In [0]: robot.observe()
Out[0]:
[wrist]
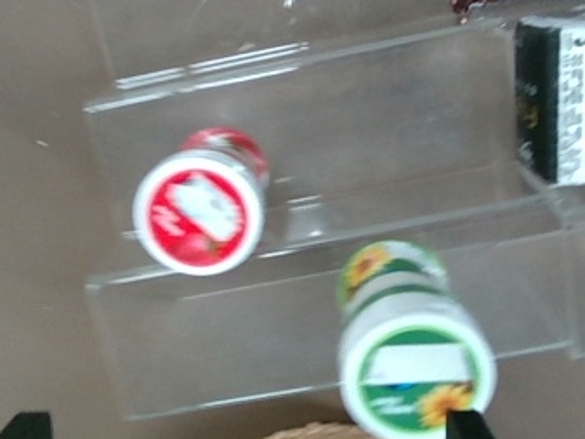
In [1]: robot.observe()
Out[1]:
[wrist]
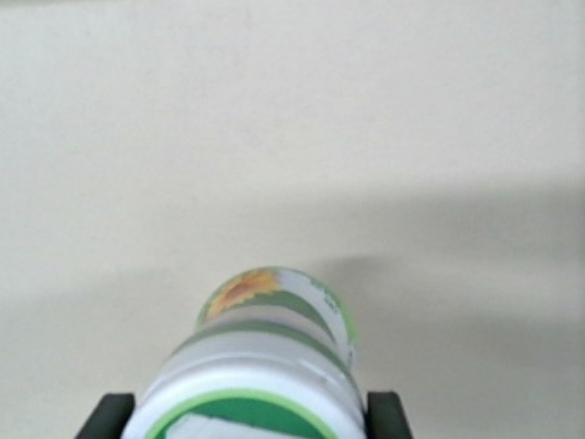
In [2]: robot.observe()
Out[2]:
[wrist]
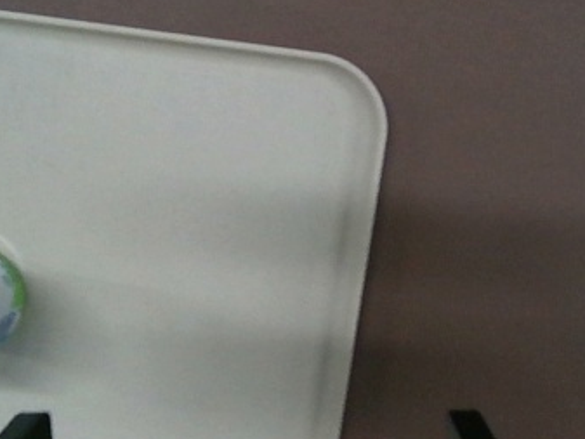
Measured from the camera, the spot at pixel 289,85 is 312 millimeters away.
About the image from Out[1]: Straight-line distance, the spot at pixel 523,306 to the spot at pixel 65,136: 208 millimeters.
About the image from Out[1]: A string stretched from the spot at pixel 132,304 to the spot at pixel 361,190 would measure 111 millimeters.
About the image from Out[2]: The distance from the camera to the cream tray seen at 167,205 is 322 millimeters.
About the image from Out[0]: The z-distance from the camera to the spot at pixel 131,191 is 469 millimeters.
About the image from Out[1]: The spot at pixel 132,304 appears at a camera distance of 295 millimeters.
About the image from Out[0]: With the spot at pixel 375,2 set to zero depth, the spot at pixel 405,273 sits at -146 millimeters.
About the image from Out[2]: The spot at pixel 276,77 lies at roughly 311 millimeters from the camera.
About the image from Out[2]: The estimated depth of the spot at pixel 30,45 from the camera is 303 millimeters.
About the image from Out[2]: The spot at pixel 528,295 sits 341 millimeters from the camera.
